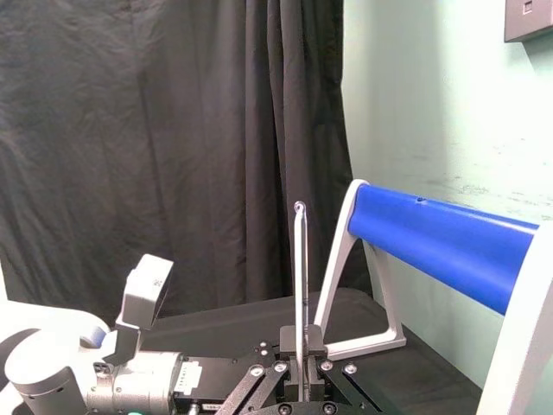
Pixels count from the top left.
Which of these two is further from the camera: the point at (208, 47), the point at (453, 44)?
I think the point at (208, 47).
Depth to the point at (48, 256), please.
Around 1.261 metres.
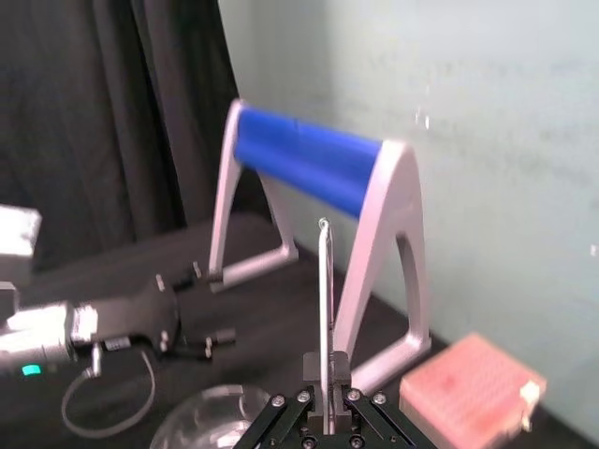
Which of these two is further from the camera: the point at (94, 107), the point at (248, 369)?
I think the point at (94, 107).
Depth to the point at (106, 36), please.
Around 0.844 metres.
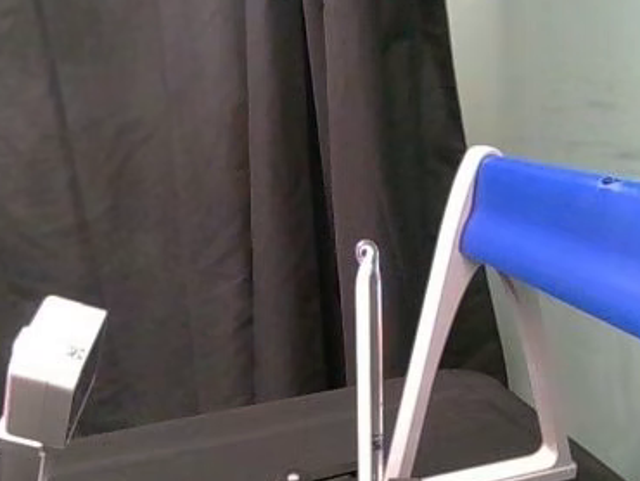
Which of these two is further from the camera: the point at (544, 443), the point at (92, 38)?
I think the point at (92, 38).
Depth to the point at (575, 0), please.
Around 0.947 metres.
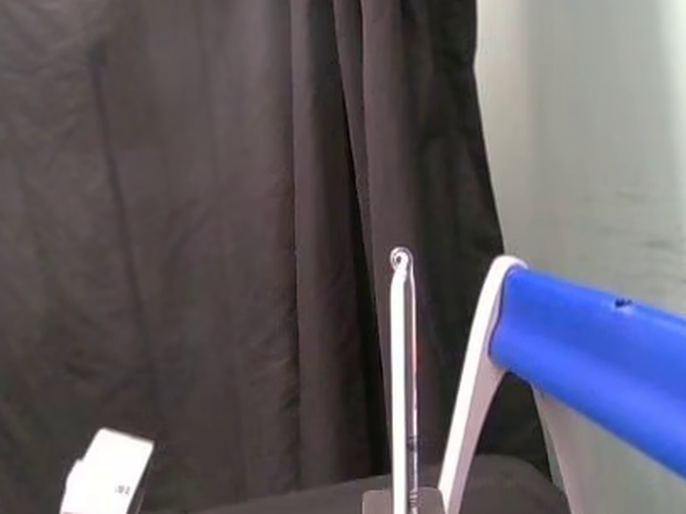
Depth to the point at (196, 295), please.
Around 1.193 metres.
